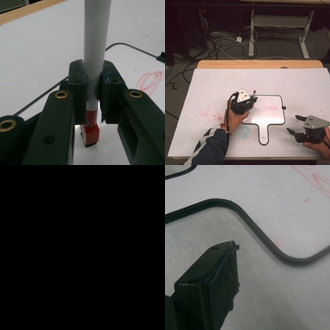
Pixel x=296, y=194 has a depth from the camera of 190mm.
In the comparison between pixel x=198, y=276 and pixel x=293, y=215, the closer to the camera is pixel x=198, y=276.
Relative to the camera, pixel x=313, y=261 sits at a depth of 155mm.
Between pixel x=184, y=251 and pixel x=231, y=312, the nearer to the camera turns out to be pixel x=231, y=312.
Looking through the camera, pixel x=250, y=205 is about 180mm away.
